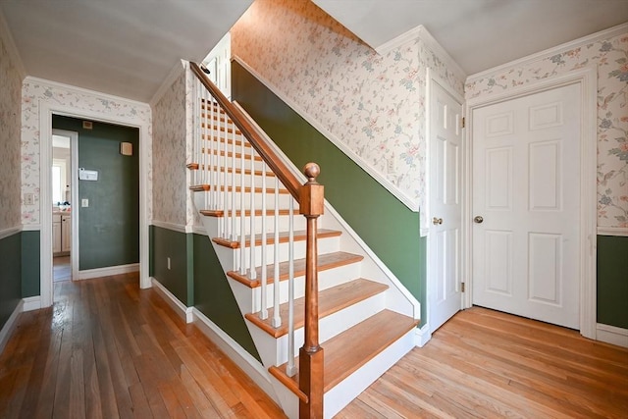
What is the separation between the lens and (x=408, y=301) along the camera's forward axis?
183 centimetres

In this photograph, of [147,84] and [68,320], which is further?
[147,84]

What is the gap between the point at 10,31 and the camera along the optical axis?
6.02ft

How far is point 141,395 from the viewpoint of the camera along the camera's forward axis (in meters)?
1.35

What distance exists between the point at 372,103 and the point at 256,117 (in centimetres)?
164

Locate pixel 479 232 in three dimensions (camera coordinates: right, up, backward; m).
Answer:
(1.53, -0.21, -2.45)

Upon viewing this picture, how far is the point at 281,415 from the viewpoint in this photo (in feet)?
4.07

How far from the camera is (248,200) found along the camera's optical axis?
223 centimetres

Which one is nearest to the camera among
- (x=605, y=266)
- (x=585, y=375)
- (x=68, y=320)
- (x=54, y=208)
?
(x=585, y=375)

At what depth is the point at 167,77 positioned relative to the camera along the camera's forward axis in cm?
252

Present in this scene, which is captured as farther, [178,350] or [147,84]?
[147,84]

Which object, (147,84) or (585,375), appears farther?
(147,84)

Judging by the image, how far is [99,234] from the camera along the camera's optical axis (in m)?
3.59

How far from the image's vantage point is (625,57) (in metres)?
1.78

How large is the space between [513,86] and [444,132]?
0.76 meters

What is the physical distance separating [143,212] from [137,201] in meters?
1.03

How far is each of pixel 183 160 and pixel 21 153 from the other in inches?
62.2

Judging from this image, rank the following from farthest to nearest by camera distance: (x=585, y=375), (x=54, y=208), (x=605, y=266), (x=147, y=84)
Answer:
(x=54, y=208) → (x=147, y=84) → (x=605, y=266) → (x=585, y=375)

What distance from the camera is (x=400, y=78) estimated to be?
184cm

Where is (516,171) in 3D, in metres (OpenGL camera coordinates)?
(1.73, 0.33, -2.25)

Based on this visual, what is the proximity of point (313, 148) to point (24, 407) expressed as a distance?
2375 mm

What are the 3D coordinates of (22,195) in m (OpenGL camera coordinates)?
(-2.71, 0.13, -2.45)

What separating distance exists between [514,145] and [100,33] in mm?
3329
